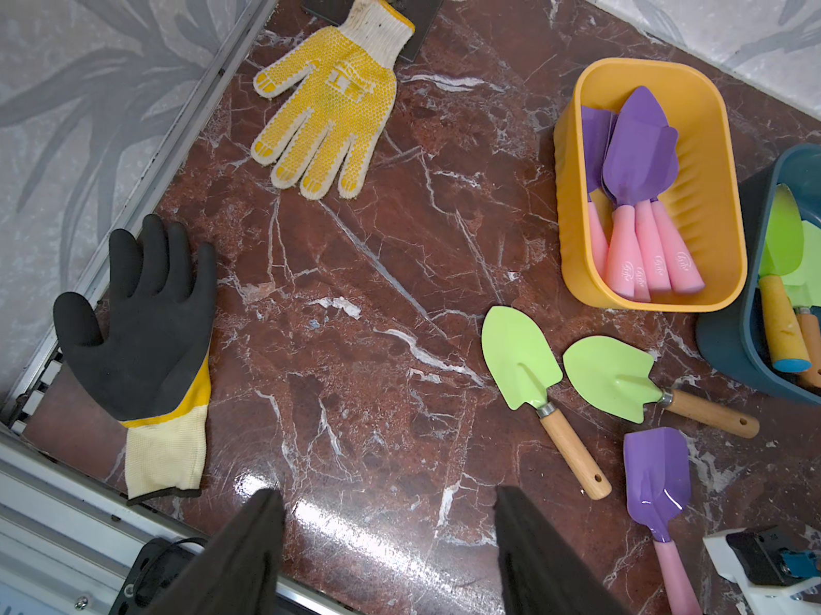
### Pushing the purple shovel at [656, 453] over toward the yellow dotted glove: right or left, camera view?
left

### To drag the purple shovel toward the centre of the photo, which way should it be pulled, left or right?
left

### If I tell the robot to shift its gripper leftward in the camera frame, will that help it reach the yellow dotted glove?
yes

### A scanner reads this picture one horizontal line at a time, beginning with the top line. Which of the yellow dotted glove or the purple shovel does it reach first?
the yellow dotted glove

